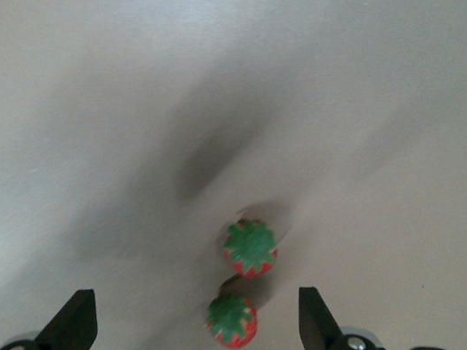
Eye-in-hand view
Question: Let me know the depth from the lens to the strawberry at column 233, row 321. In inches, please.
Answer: 8.1 inches

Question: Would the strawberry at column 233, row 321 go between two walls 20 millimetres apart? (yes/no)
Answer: no

